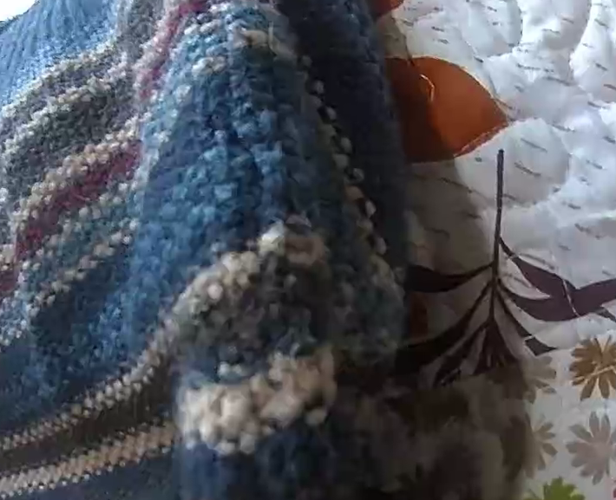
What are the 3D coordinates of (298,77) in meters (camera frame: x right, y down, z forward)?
(-0.001, -0.034, 0.102)

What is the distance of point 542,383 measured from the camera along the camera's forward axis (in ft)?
0.336

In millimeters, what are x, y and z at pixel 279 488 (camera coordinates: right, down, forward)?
(-4, 34, 70)

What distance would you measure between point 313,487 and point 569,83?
0.098 m

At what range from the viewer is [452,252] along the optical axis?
11.6cm

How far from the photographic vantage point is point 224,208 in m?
0.083

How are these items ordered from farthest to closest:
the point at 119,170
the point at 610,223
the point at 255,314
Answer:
the point at 119,170 > the point at 610,223 > the point at 255,314

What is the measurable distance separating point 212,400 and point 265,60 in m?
0.063

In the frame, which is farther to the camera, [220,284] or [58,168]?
[58,168]

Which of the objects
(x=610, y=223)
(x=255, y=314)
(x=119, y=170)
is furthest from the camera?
(x=119, y=170)

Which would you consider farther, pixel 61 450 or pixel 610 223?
pixel 61 450

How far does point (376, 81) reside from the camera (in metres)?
0.117

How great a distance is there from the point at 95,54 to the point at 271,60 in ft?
0.290

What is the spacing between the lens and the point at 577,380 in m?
0.098

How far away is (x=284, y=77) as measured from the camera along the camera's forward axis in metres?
0.098

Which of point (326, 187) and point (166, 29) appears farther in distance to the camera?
point (166, 29)

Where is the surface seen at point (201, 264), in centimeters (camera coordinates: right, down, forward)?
(-1.7, 0.2, 8.2)

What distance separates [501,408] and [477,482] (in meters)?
0.017

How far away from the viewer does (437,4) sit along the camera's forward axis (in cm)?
12.3

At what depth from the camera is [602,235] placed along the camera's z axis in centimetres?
9.9

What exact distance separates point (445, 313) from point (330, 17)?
0.075 meters

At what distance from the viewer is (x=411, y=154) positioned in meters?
0.123

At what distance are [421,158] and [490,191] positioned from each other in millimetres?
19
